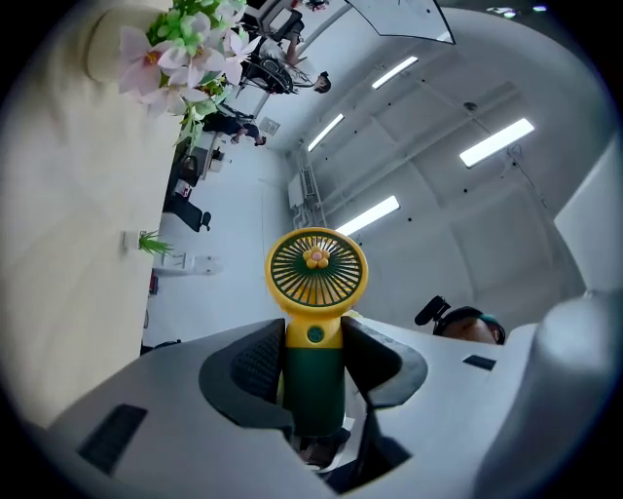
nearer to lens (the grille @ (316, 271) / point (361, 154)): the grille @ (316, 271)
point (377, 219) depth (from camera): 207 centimetres
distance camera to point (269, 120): 363 centimetres
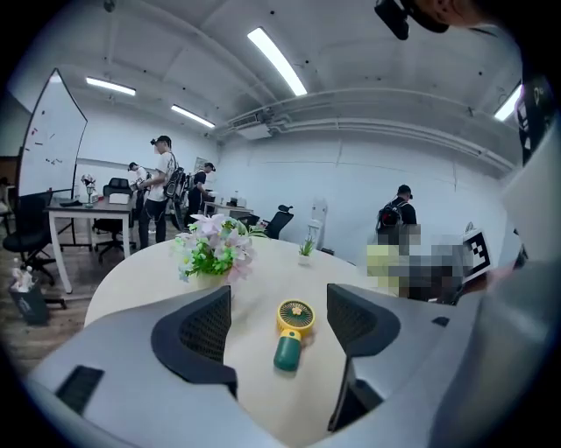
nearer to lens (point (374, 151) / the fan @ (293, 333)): the fan @ (293, 333)
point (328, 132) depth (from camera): 277 centimetres
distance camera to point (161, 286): 26 centimetres
